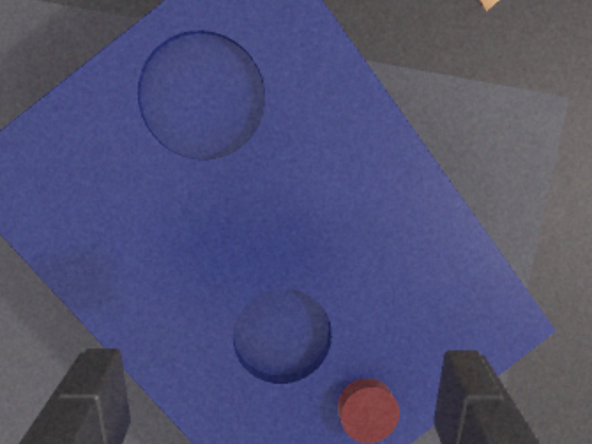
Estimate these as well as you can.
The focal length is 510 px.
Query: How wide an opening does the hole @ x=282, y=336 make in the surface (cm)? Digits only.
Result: 4
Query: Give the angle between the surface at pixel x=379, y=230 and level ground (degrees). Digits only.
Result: 0
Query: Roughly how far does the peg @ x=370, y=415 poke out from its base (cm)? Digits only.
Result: 1
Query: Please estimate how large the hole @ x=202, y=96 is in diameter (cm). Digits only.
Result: 5
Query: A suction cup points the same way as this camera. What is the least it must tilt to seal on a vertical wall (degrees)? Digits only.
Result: 80
